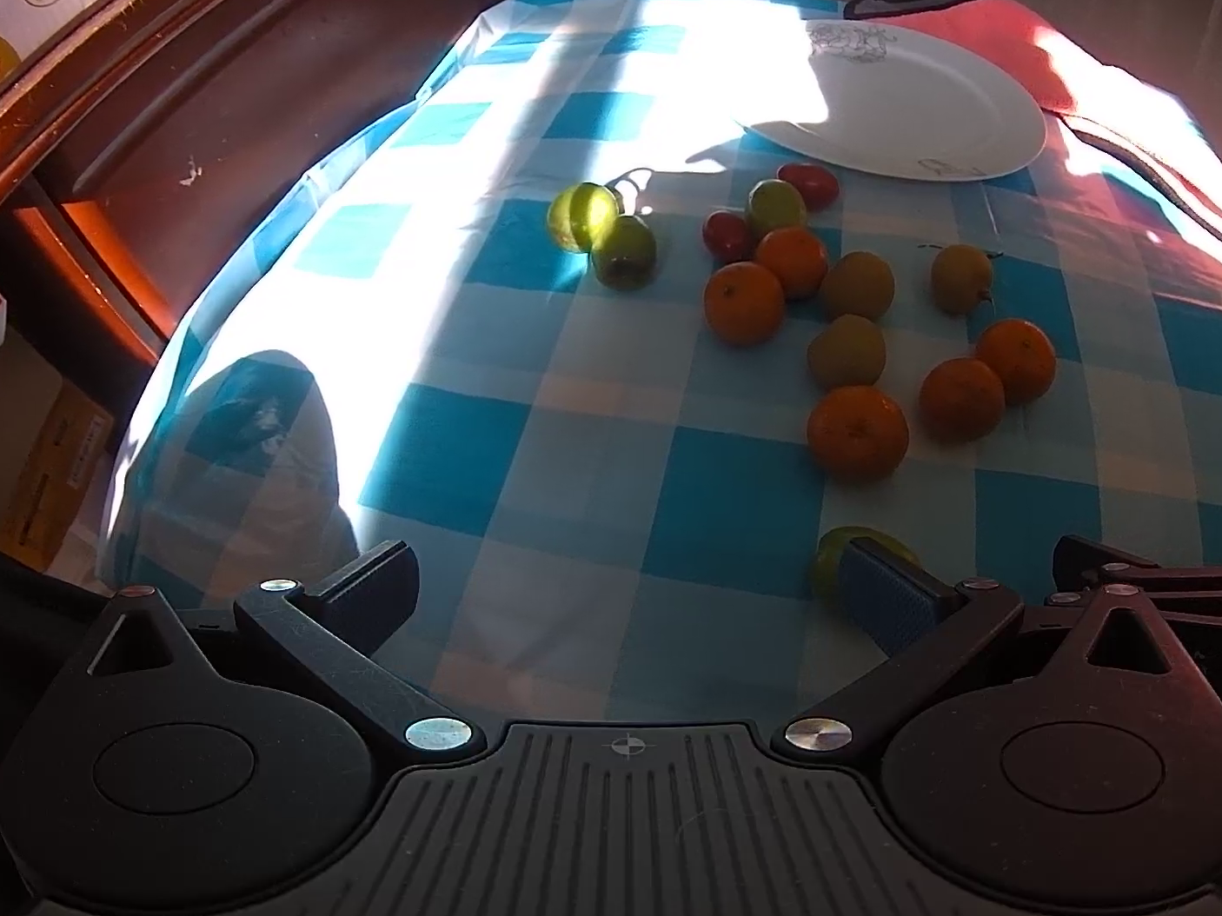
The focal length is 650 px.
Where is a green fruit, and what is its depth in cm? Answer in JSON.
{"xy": [583, 210], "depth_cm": 27.5}
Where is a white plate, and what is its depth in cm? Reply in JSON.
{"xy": [868, 96], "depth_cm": 35.0}
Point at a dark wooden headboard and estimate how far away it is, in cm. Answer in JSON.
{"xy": [129, 159], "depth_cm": 21.9}
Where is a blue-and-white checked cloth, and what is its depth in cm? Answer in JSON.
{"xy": [612, 504], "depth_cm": 22.4}
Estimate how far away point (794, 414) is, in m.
0.236
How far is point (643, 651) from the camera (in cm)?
19.4
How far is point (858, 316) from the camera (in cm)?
23.1
